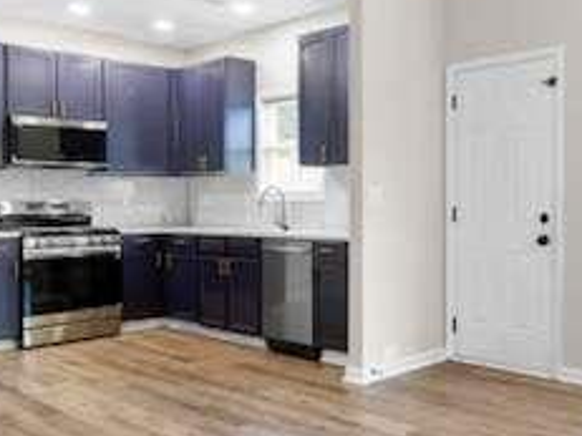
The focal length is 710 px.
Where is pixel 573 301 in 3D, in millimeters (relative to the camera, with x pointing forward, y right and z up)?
(4394, 1847, -547)

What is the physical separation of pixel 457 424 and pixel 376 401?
2.09 ft

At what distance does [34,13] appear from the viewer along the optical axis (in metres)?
6.69

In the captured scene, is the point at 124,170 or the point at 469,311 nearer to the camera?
the point at 469,311

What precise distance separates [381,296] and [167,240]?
2.80m

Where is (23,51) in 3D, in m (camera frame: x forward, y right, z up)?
(6.54, -2.15, 1.42)

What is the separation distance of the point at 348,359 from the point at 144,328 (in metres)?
2.72

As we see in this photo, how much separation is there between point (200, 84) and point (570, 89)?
3910 mm

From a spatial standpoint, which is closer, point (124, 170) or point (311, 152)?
point (311, 152)

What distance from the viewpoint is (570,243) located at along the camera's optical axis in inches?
173

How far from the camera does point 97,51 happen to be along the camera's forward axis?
24.0ft

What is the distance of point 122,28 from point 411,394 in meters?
4.60

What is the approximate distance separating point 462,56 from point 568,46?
2.90 ft

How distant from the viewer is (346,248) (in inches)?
202

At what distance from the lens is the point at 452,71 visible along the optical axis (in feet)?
16.7

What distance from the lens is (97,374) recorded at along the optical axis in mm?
5392

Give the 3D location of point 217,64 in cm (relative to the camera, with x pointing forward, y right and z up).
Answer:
(697, -62, 147)

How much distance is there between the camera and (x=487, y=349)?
4941 millimetres

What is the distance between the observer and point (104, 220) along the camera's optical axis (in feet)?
24.2

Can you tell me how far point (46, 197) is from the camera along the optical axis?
7044 mm
